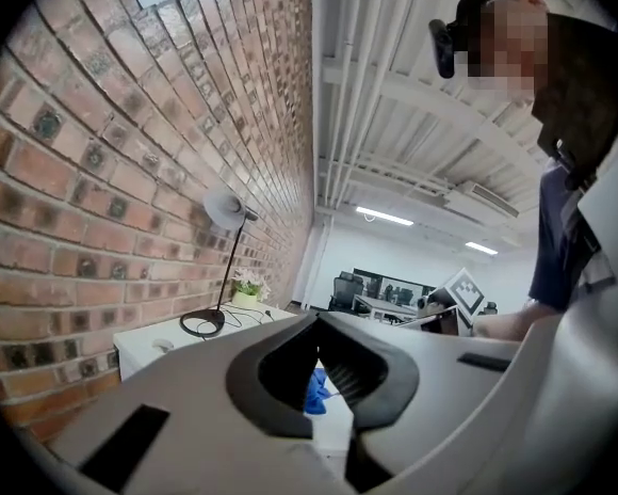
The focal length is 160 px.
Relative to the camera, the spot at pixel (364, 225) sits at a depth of 372.7 cm.
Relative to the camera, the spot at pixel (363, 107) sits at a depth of 118.3 cm.
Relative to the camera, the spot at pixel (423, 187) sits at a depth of 209.8 cm.
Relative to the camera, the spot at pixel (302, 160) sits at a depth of 136.1 cm.
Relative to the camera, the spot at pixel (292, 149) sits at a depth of 103.4 cm.
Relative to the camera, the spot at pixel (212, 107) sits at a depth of 30.3 cm.
